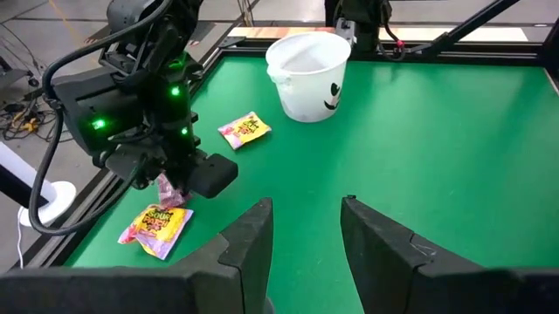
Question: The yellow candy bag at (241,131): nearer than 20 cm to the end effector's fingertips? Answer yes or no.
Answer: no

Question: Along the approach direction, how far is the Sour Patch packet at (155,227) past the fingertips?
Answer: 25 cm

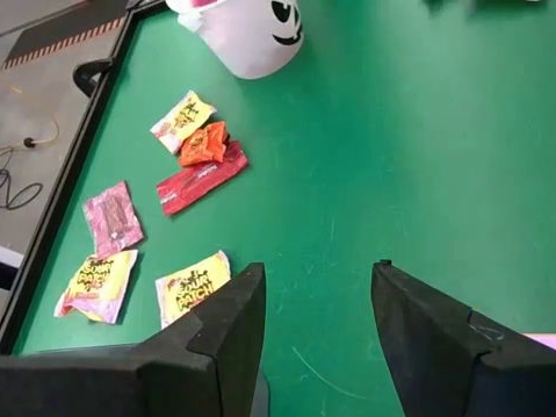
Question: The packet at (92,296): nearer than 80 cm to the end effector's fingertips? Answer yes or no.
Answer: yes

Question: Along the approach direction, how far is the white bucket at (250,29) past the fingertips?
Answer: 36 cm

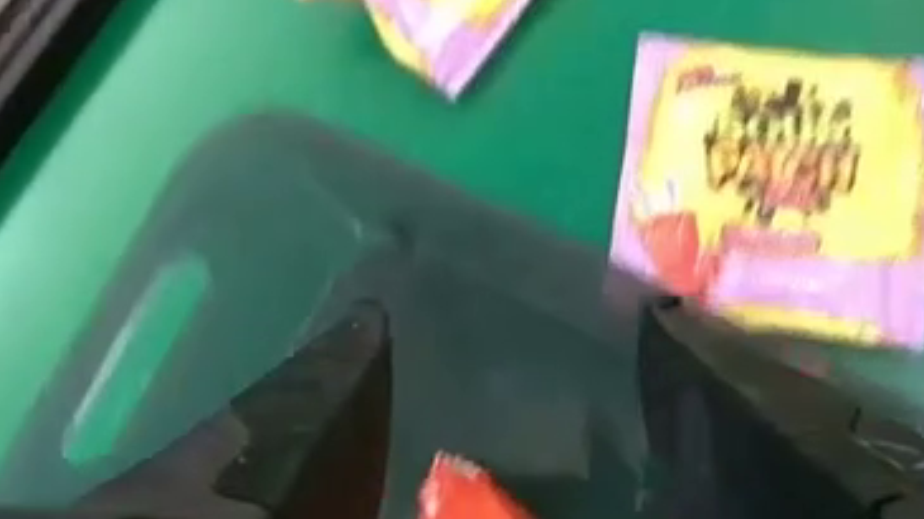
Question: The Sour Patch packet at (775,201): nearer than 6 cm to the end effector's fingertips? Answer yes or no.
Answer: no

